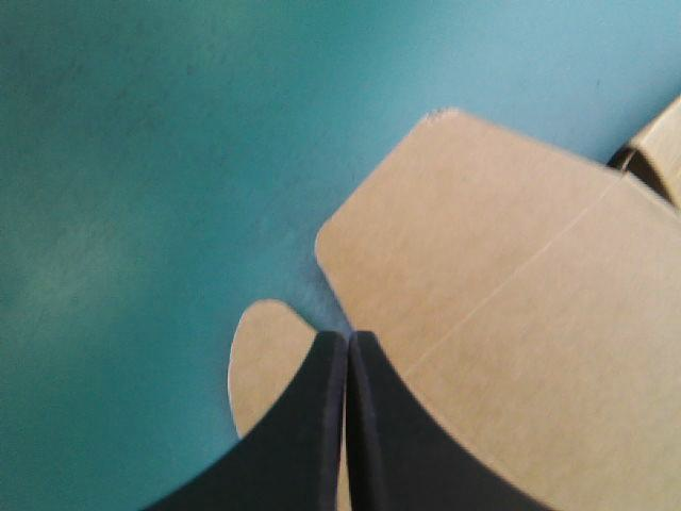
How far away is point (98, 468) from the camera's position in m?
0.345

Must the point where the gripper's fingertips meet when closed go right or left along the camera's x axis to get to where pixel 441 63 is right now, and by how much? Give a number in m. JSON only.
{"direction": "right", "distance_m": 0.074}

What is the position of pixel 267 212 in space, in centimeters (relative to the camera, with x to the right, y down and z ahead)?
(-5.1, -1.3, 37.5)

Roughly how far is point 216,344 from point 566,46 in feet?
1.079

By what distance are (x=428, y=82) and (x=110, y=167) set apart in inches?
9.61

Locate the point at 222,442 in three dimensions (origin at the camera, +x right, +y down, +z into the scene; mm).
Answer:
(-75, 137, 342)

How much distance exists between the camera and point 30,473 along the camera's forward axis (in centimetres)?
34.7

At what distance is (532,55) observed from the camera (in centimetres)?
38.9

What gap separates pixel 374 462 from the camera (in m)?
0.071

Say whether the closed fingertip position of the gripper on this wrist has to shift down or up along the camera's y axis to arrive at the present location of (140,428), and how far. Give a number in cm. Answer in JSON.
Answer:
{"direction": "down", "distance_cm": 9.8}

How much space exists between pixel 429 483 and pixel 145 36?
428 millimetres

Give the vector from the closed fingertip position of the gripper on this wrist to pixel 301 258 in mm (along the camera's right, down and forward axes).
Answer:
(-28, -13, 243)

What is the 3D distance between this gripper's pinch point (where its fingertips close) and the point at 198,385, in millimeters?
258

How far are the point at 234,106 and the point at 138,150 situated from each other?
78 millimetres

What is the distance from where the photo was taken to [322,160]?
38.2 cm

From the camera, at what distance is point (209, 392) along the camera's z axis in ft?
1.147

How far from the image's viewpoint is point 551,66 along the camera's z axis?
38.6 centimetres

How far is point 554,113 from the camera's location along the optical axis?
0.377m

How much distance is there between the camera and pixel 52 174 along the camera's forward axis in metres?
0.396

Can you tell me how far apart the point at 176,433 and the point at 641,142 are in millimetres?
362

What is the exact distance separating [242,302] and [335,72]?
0.184 meters

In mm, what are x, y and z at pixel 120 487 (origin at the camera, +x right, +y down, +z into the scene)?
(-141, 165, 341)
